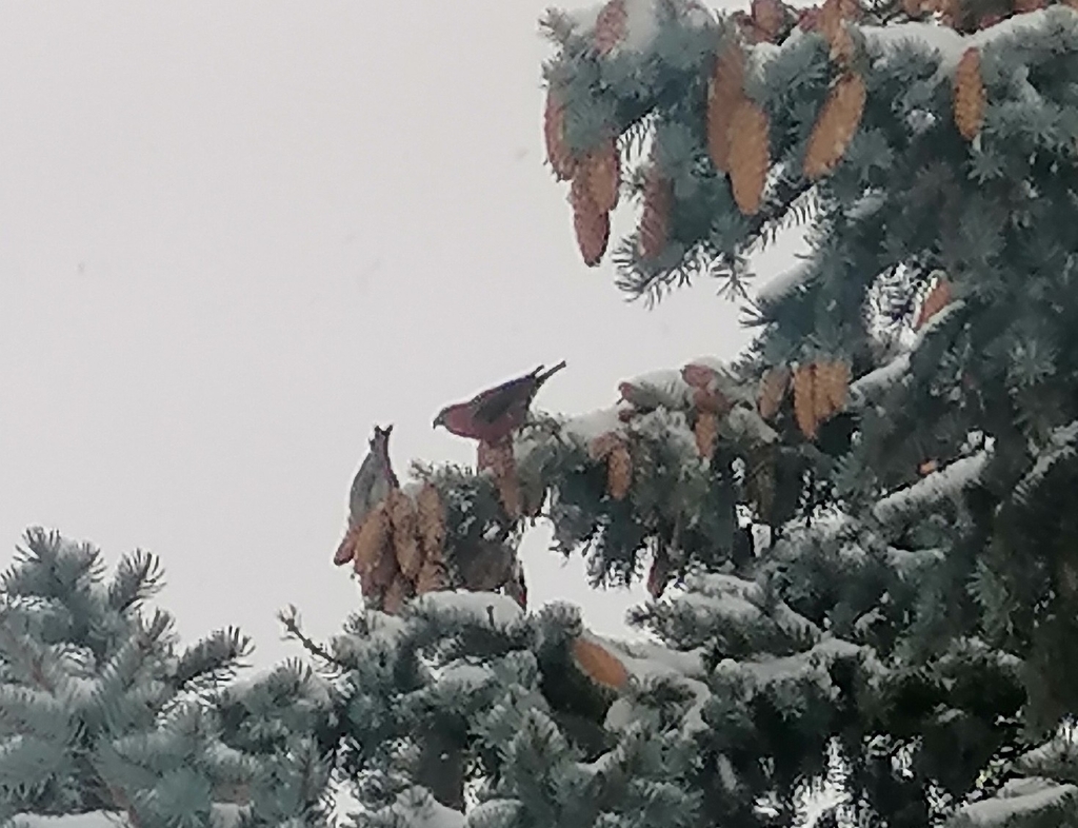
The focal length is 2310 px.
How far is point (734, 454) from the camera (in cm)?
207.7
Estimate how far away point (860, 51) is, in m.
1.635
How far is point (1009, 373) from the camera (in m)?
1.692
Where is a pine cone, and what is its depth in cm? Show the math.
Pixel: (724, 102)
Edges: (716, 169), (732, 40)
Span in the image = sqrt((732 - 716)**2 + (169 - 40)**2) = 130 px
Real span ~ 9.2 cm
Distance = focal length * real span / span in the image = 2310 * 9.2 / 130 = 163.5 cm
